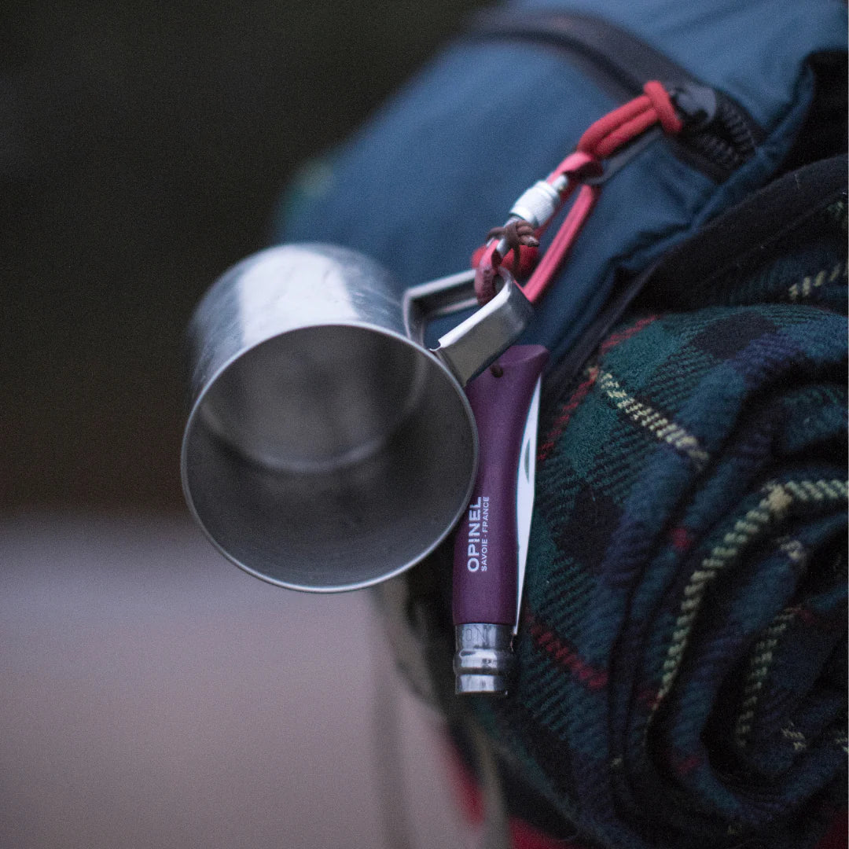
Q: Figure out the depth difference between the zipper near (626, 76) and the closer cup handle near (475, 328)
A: About 10.8 cm
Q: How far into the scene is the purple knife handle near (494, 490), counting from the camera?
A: About 39.3 cm
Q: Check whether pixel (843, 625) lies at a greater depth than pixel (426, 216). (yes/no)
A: No
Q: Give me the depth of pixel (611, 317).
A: About 42.5 cm
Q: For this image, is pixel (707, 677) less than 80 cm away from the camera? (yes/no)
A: Yes
